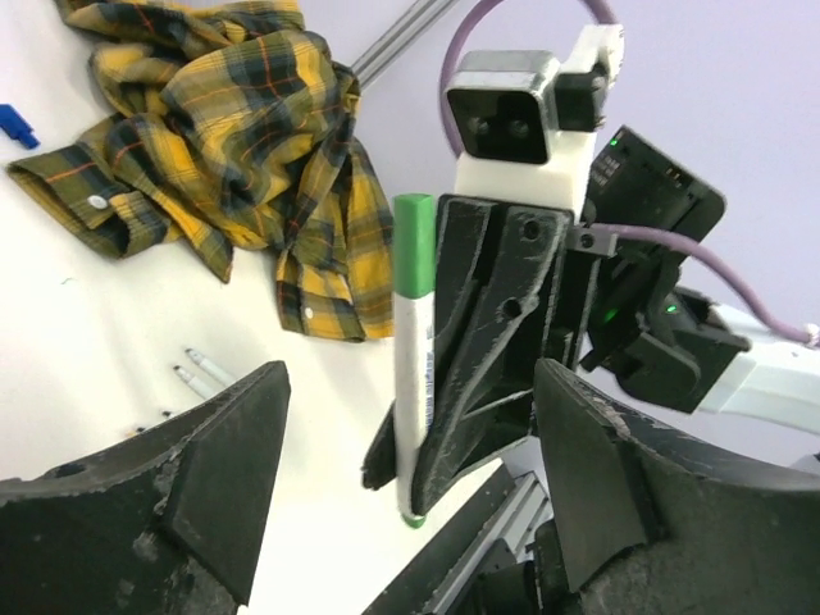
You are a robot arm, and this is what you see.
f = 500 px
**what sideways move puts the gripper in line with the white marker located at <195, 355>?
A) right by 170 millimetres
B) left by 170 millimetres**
B

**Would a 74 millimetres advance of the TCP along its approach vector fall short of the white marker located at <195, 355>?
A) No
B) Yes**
B

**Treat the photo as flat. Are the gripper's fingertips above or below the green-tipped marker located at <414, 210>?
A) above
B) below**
B

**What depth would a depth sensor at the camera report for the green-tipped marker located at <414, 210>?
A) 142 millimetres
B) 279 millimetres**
A

